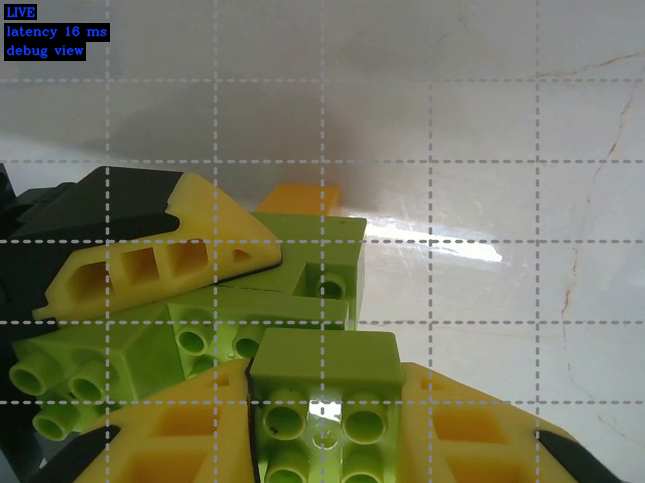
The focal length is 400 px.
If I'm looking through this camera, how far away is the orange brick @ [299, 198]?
Around 18.0 centimeters.
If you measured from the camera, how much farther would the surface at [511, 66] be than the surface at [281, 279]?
Around 4.3 centimeters.
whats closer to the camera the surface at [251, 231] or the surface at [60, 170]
The surface at [251, 231].
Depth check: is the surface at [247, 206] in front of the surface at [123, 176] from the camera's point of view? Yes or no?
No.
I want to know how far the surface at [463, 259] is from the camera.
Around 19.7 centimeters.
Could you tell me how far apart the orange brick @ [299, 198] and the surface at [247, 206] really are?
Around 3.9 centimeters.
